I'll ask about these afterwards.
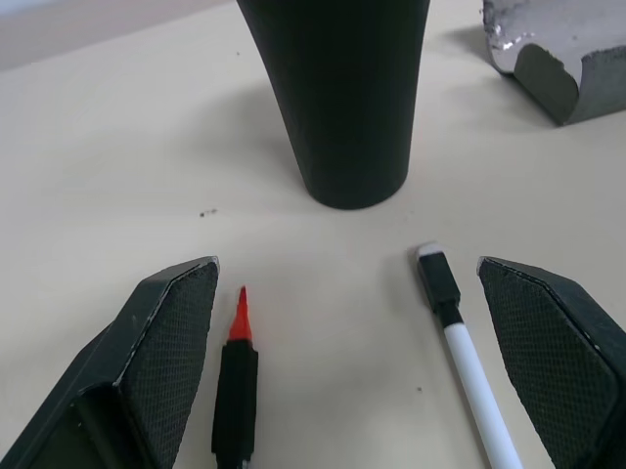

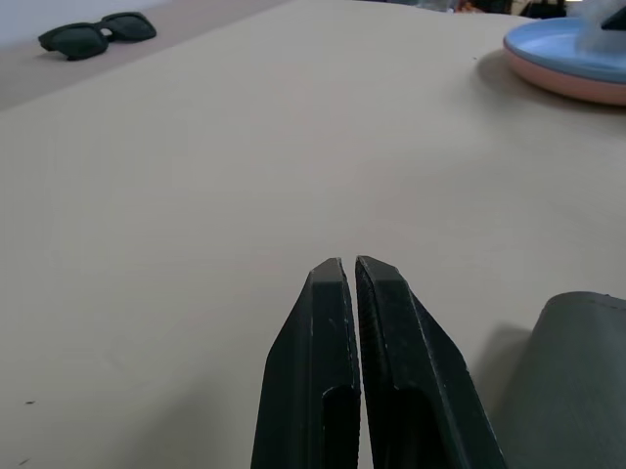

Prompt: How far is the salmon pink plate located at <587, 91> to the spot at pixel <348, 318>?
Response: 35.1 centimetres

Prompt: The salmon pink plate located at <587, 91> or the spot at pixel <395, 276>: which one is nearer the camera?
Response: The spot at pixel <395, 276>

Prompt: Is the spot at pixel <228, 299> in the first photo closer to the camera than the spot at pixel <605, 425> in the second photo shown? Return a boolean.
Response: False

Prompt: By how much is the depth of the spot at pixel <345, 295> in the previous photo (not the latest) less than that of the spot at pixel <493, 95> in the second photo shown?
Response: 16.4 centimetres

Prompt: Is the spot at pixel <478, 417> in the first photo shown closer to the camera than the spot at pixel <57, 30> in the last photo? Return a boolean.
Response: True

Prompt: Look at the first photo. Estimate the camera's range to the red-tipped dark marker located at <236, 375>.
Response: 14.7 centimetres

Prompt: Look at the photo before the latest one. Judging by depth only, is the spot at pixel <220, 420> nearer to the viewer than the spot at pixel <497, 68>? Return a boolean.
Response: True

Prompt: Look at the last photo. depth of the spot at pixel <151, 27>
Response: 50.7 centimetres

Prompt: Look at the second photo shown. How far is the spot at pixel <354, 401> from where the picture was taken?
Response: 6.1 centimetres

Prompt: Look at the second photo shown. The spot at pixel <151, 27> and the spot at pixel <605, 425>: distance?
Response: 60.0 centimetres

